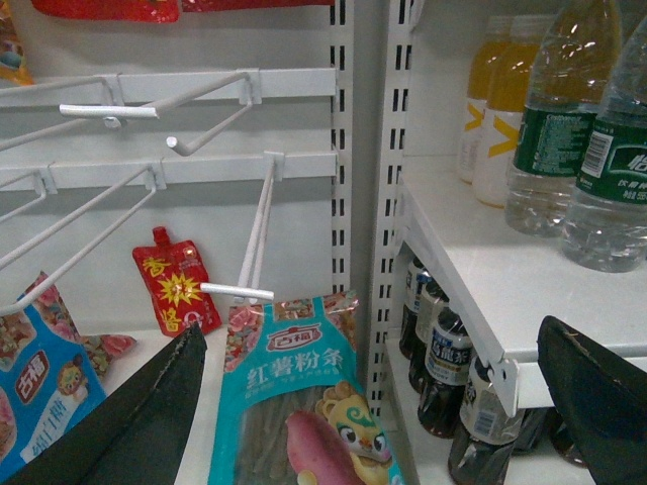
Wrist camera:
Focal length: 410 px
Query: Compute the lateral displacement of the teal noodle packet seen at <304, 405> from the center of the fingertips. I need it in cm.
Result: left 4.0 centimeters
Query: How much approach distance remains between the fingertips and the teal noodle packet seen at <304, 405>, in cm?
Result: 22.4 centimeters
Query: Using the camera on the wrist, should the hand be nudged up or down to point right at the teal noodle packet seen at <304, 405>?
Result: down
